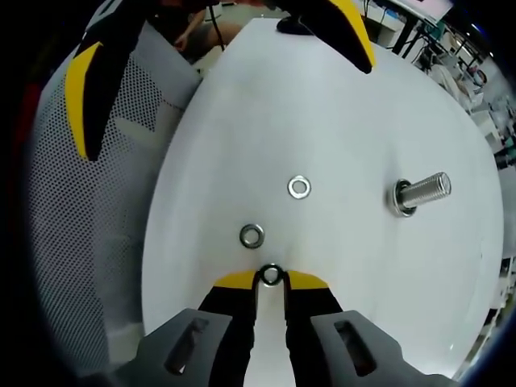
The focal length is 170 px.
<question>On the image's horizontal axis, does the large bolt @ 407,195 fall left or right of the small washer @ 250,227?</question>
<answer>Right.</answer>
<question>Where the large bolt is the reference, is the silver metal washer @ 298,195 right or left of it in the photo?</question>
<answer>Left.</answer>
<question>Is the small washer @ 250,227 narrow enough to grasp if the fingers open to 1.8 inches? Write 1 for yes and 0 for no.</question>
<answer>1</answer>
